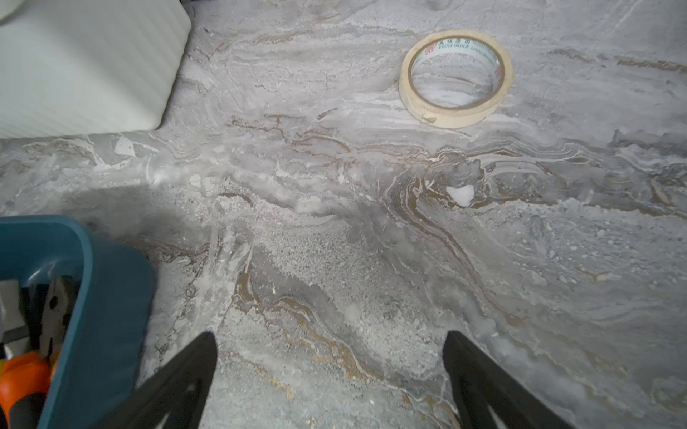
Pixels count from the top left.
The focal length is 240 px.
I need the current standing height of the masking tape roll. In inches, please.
0.6
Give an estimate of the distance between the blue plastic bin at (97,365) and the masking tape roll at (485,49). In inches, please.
15.6
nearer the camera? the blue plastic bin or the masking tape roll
blue plastic bin
